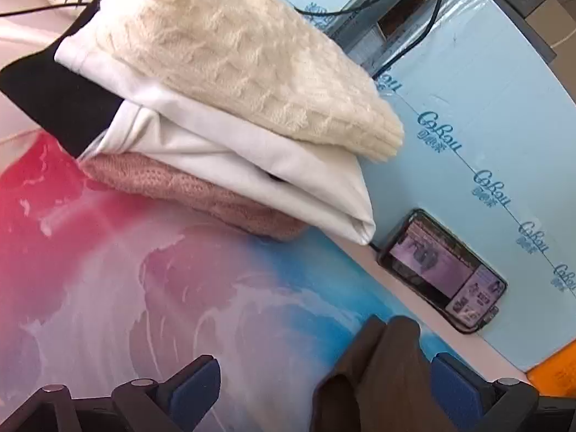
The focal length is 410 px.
[request] When you look at this picture and think about how far things are from the camera, which would you say is nearer, the white garment seen at [162, 125] or the light blue box seen at [500, 154]?
[reply] the white garment
[request] Report the point-to-point distance between the phone seen at [421, 253] and the pink knit seen at [138, 174].
[reply] 32.1 centimeters
[request] 5.7 centimeters: is the phone wider than that?
[reply] yes
[request] Please tell me whether the pink knit or the phone is farther from the camera.
[reply] the phone
